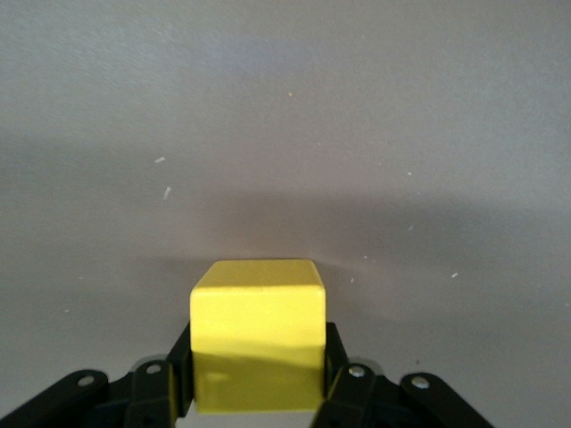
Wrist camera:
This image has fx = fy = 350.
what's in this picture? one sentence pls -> A yellow block sits between the black fingers of a gripper, in front of a plain grey surface with a few small pale specks.
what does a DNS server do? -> Translates domain names into IP addresses
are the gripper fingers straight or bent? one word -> Bent
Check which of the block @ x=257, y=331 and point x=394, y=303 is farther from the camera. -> point x=394, y=303
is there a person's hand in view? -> No, there's no hand in view.
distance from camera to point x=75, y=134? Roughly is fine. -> Approximately 16 cm.
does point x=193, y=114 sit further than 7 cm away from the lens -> yes
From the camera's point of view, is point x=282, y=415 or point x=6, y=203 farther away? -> point x=282, y=415
